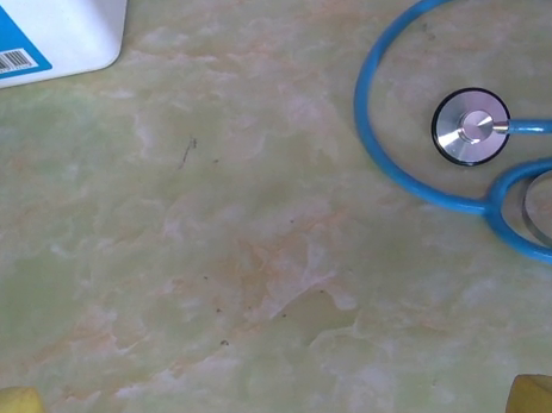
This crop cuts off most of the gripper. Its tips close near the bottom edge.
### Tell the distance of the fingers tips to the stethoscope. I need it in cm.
23.0 centimetres.

